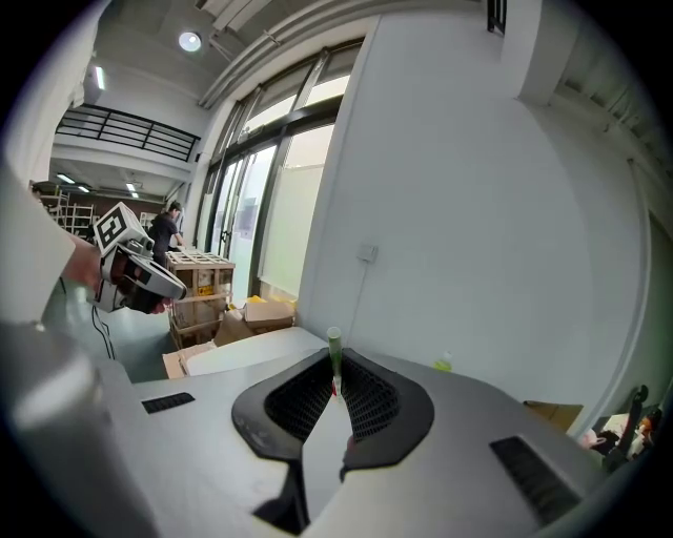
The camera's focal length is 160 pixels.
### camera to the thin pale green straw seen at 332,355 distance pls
The camera is 3.7 in from the thin pale green straw seen at 332,355.

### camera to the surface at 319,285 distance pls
The camera is 34.9 in from the surface at 319,285.

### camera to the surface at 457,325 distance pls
The camera is 22.4 in from the surface at 457,325.

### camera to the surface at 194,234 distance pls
The camera is 97.3 in from the surface at 194,234.

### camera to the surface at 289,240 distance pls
The camera is 55.2 in from the surface at 289,240.

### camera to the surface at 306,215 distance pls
The camera is 51.7 in from the surface at 306,215.

